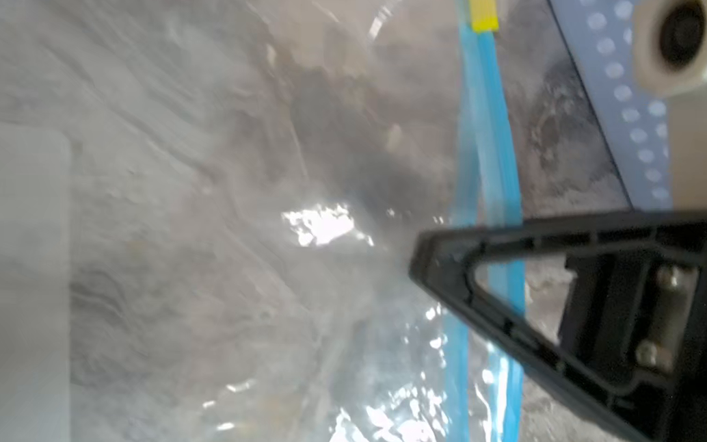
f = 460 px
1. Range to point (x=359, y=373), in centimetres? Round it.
Somewhere near 18 centimetres.
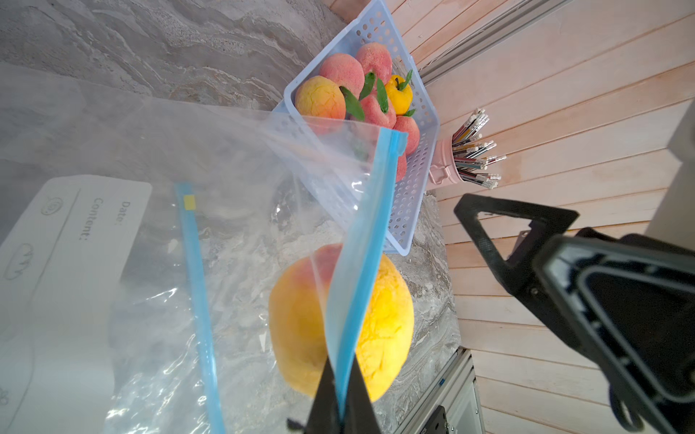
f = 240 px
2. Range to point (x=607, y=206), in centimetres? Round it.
Somewhere near 47 centimetres.
